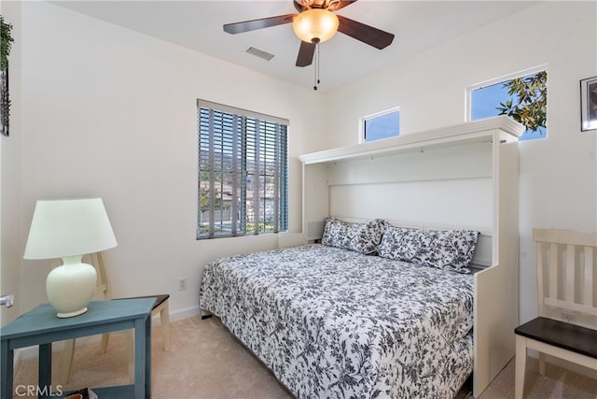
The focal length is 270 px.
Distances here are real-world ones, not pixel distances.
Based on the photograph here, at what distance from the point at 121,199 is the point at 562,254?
3632 mm

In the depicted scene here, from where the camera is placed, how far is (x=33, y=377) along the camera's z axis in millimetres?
1823

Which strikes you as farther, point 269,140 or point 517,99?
point 269,140

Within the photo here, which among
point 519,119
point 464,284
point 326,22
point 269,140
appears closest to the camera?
point 326,22

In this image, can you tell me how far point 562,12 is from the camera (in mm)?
2002

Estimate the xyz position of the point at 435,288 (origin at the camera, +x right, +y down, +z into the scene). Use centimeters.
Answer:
(93, 60, 181)

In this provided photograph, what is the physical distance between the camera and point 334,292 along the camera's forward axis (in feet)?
5.79

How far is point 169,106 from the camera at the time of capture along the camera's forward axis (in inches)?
105

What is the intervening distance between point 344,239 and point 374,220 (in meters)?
0.41

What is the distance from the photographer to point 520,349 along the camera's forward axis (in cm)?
160

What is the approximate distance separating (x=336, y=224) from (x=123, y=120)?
2532mm

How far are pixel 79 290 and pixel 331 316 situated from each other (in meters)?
1.30

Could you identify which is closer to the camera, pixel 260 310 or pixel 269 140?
pixel 260 310

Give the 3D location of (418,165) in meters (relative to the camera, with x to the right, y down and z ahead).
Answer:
(1.29, -0.36, 2.87)

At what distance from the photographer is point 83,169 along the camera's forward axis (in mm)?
2268

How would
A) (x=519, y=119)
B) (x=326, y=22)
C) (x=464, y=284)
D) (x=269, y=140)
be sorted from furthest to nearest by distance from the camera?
(x=269, y=140)
(x=519, y=119)
(x=464, y=284)
(x=326, y=22)

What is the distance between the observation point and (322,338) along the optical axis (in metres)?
1.38

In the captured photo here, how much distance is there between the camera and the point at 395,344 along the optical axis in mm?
1261

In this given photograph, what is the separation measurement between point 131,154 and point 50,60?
0.89m

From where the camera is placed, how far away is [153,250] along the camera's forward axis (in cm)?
259

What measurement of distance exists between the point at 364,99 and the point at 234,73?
1648 millimetres

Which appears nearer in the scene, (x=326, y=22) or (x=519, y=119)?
(x=326, y=22)

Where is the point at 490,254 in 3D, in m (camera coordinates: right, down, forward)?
(1.66, 0.48, 2.31)
